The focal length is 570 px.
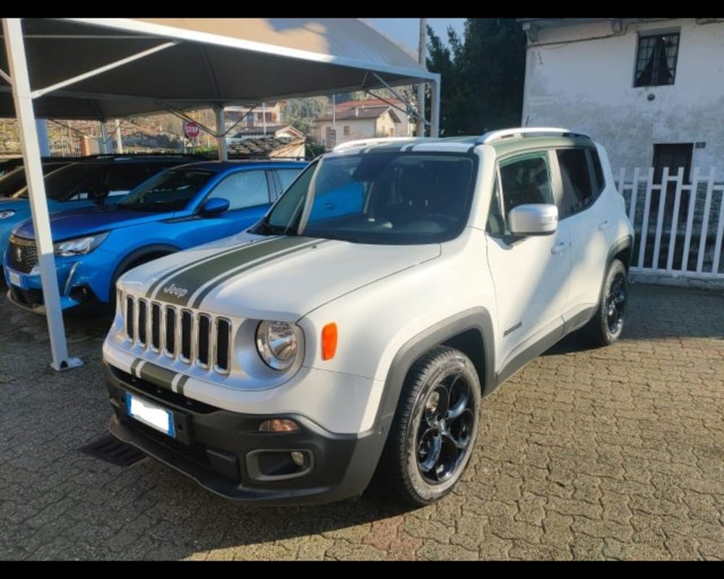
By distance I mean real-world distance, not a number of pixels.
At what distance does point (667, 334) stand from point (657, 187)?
3081mm

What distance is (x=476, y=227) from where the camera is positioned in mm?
3139

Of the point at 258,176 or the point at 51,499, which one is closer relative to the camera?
the point at 51,499

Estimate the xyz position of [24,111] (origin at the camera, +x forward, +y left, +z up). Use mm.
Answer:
(4434, 2645, 1400)

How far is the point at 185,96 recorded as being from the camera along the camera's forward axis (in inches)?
496

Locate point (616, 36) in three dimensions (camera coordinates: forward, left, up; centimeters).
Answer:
(1647, -742, 738)

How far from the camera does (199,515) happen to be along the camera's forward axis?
2.89 m

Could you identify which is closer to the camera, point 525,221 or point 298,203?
point 525,221

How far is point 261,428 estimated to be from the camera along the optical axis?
7.63ft

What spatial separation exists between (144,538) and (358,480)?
44.7 inches

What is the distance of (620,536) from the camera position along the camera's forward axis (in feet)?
8.75

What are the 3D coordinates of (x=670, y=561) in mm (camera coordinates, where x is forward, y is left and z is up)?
(2516, -1375, -1214)

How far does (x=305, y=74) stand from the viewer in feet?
34.3

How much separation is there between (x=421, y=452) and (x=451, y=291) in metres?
0.83

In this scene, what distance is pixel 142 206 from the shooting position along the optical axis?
6.26 meters

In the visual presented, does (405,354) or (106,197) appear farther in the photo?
(106,197)

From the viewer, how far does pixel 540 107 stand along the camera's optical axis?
18.0 meters

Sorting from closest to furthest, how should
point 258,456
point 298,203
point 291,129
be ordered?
point 258,456 < point 298,203 < point 291,129

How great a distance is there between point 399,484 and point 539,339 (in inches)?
64.3

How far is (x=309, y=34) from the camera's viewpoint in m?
7.49

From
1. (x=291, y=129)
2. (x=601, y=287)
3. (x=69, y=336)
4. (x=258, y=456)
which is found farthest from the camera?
(x=291, y=129)

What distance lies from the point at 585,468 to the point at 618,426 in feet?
2.15

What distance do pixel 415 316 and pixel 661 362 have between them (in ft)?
11.0
